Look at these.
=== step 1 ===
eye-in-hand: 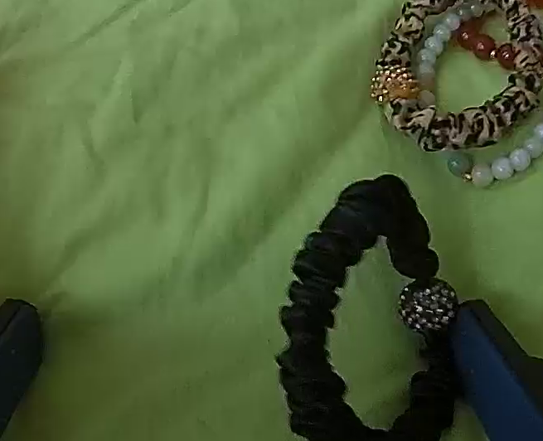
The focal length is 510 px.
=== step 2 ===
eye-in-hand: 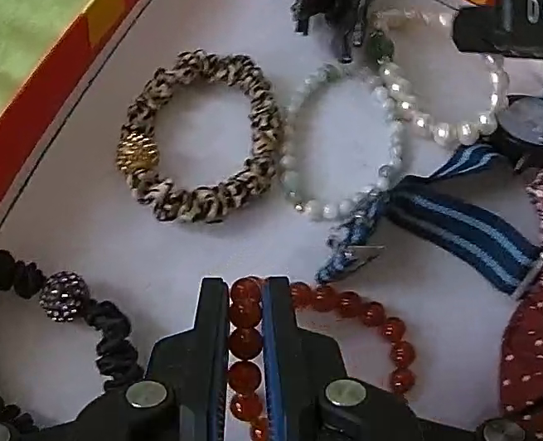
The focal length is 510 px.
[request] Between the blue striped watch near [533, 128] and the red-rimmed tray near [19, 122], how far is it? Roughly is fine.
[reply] 187 mm
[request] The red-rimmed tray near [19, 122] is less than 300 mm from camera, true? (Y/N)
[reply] Y
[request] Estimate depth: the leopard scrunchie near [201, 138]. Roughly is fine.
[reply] 162 mm
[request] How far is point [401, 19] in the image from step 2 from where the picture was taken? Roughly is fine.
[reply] 218 mm
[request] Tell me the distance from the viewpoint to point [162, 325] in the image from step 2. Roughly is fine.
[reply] 134 mm
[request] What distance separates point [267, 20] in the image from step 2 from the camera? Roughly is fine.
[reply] 196 mm
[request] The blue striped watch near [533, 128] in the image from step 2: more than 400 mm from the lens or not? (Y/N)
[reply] N
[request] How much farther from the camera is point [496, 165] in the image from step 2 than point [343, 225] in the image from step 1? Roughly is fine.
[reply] 75 mm
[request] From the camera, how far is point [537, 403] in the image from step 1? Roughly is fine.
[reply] 73 mm
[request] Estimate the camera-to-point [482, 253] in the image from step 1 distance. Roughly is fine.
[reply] 114 mm
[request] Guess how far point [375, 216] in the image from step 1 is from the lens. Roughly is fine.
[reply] 103 mm
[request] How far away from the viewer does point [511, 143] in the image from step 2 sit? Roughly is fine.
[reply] 181 mm
